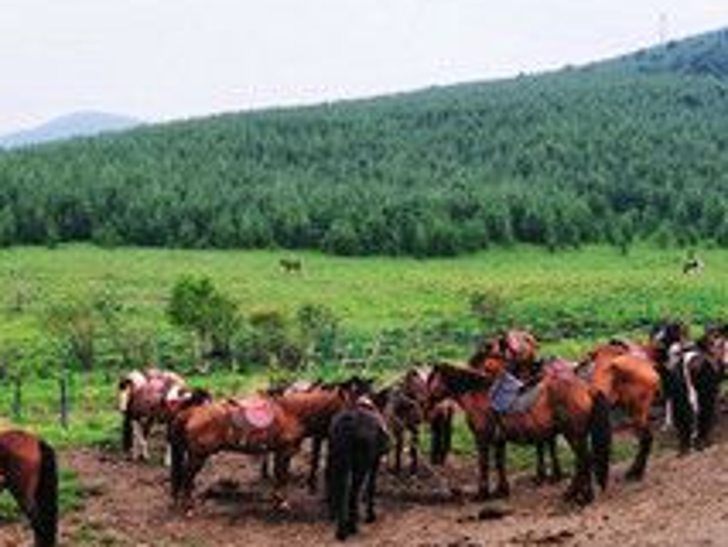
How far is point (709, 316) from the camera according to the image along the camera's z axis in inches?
1535

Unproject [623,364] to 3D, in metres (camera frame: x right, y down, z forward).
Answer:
(3.34, 1.18, 15.94)

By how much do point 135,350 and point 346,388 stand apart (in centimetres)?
1758

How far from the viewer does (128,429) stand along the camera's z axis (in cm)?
1658

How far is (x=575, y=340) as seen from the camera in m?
33.7

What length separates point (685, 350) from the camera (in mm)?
18010

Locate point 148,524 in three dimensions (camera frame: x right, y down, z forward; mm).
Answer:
(-2453, 2852, 13050)

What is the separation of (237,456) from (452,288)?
3618 cm

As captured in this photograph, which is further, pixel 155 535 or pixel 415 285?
pixel 415 285

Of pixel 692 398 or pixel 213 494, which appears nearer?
pixel 213 494

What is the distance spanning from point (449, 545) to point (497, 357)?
6075mm

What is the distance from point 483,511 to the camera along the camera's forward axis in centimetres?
1366

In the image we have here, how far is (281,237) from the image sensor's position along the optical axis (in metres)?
74.9

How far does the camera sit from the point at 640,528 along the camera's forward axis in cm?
1260

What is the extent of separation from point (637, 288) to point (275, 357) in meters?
25.5

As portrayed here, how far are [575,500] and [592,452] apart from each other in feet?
3.44

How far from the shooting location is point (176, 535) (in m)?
12.7

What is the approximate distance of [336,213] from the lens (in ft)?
254

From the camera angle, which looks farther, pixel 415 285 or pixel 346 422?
pixel 415 285

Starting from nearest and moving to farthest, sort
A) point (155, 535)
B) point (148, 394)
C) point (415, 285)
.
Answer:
point (155, 535) → point (148, 394) → point (415, 285)

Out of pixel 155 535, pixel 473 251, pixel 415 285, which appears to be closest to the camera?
pixel 155 535

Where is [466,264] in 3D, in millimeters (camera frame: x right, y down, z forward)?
(5519, -491, 66439)

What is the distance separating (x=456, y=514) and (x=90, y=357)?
59.8 ft
